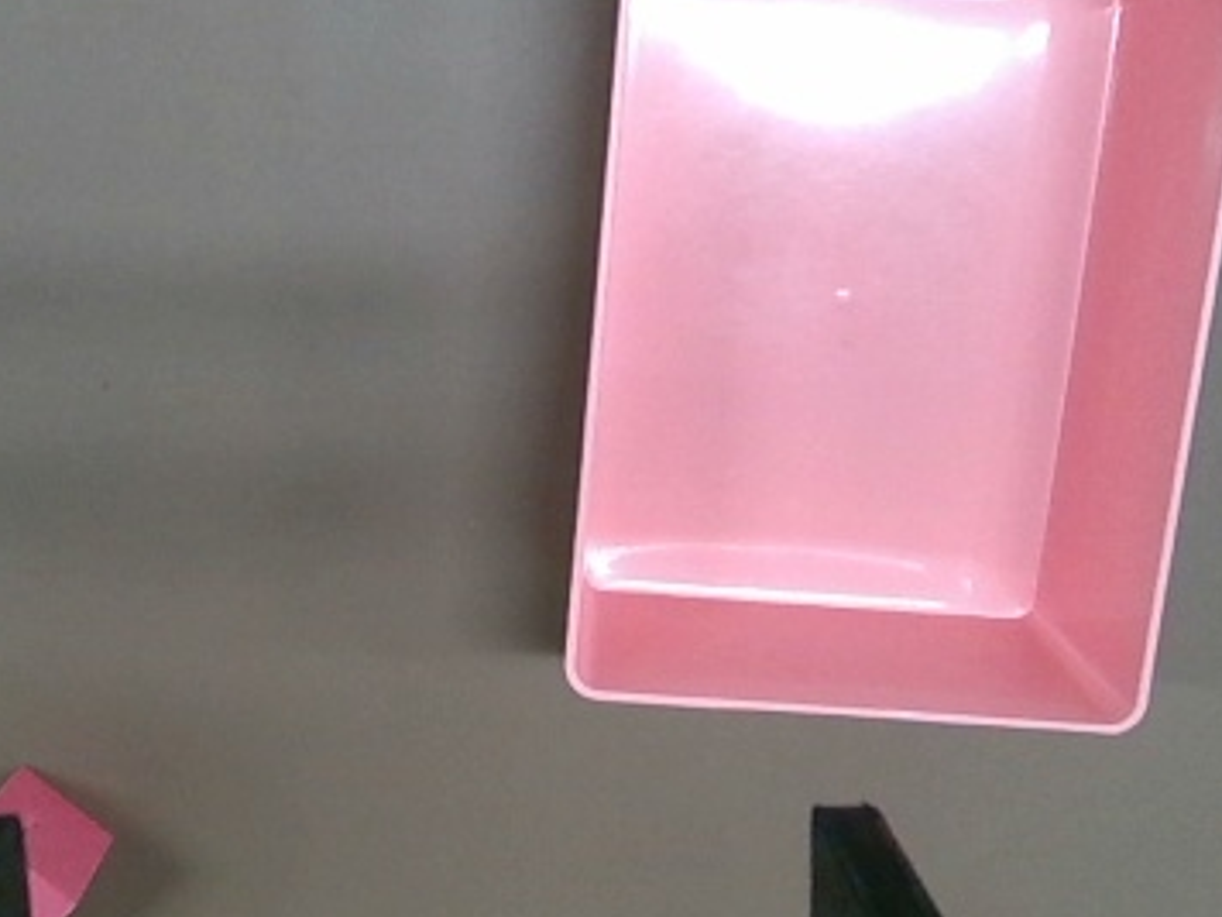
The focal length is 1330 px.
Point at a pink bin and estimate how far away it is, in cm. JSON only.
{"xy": [1189, 310], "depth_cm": 52.1}
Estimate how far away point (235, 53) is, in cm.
59.9
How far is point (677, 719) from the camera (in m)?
0.655
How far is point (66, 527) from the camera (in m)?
0.643
